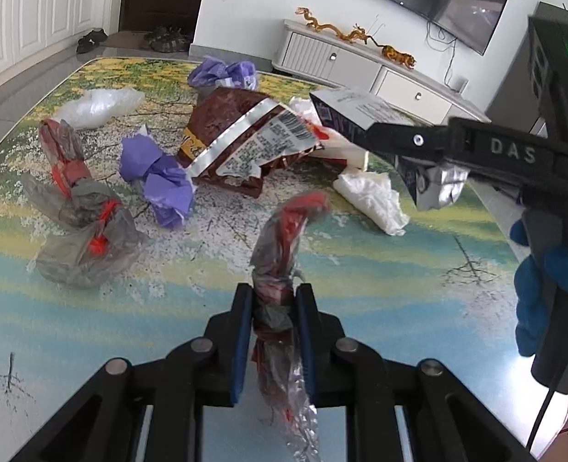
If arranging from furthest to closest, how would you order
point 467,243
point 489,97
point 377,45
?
1. point 489,97
2. point 377,45
3. point 467,243

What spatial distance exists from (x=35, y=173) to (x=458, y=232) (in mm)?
406

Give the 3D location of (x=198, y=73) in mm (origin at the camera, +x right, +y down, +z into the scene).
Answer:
(-105, -194, 299)

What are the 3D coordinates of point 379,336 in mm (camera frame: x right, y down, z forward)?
(60, 66, 161)

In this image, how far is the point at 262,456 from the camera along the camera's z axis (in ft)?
0.329

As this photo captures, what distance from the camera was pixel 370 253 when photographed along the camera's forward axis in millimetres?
206

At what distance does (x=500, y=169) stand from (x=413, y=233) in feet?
0.483

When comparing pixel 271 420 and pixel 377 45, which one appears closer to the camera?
pixel 271 420

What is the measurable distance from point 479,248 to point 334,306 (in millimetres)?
210

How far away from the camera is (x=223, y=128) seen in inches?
7.79

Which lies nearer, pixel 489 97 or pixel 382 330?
pixel 382 330

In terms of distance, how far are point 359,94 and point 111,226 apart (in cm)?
19.1

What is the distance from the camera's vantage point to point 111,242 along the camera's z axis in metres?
0.128

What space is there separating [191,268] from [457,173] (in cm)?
16.6

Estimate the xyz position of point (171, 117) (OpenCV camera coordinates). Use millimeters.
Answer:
(-113, -113, 251)

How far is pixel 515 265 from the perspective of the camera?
0.267 meters

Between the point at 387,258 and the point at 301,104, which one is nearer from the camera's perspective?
the point at 387,258

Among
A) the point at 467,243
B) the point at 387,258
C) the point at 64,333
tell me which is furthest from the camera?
the point at 467,243

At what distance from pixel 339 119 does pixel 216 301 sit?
0.466 ft

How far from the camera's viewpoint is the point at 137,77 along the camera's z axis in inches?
11.72

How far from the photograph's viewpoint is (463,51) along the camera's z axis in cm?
151.0

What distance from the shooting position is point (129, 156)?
5.95 inches

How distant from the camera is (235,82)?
0.911 ft
